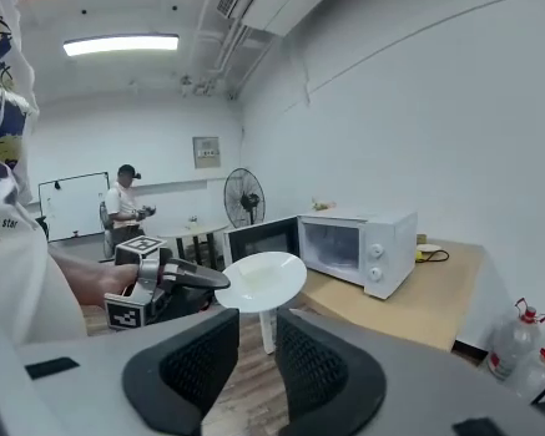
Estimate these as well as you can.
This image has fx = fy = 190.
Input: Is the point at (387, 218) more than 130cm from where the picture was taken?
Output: Nope
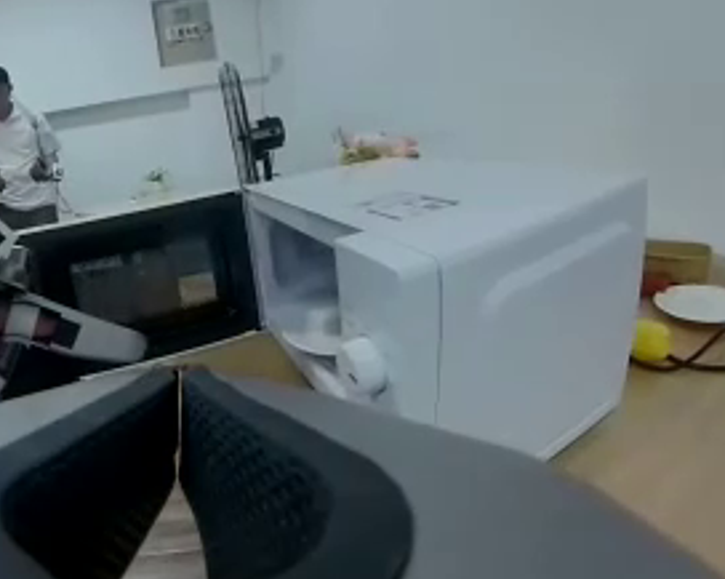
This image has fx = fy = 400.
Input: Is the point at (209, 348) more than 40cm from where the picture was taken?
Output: Yep
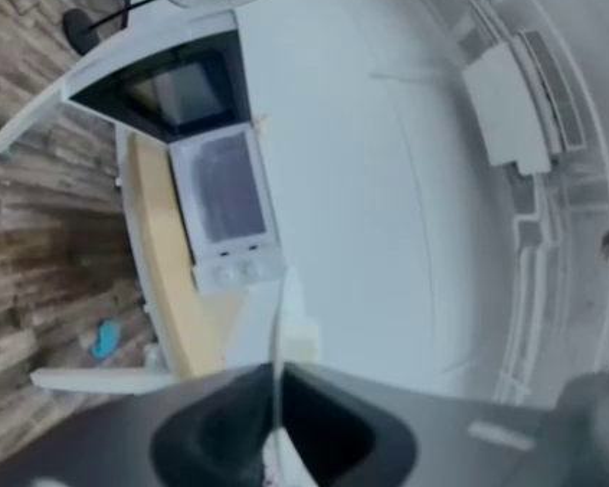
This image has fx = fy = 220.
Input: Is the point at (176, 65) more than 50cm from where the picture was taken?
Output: Nope
